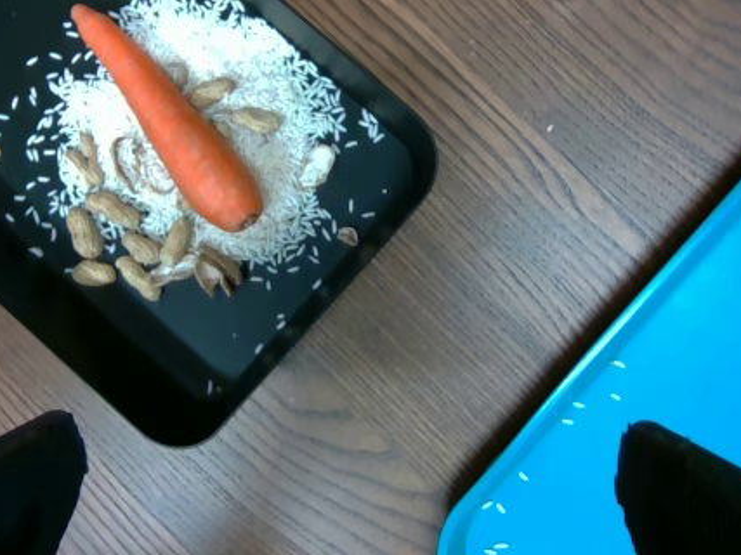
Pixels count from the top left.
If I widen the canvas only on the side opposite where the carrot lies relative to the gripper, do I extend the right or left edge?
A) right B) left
A

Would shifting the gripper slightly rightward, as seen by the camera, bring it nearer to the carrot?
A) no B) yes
A

